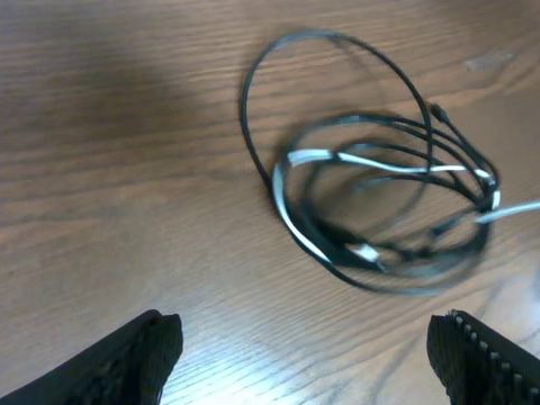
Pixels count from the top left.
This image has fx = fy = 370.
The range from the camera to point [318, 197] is 30.6 cm.
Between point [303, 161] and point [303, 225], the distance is 5.4 cm.
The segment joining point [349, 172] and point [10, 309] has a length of 25.7 cm.
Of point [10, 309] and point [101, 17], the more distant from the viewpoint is point [101, 17].
